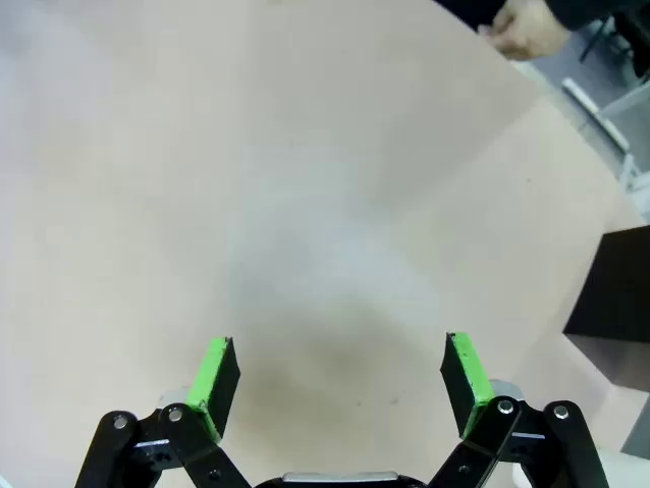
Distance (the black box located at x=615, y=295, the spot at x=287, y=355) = 10.5 in
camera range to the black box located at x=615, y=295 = 9.3 in
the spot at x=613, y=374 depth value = 10.2 in
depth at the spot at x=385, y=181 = 10.4 in
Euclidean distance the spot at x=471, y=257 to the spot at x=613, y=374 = 7.8 in
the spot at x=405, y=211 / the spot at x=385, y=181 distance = 1.0 in
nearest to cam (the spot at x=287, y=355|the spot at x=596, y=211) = the spot at x=287, y=355
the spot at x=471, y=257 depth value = 10.6 in
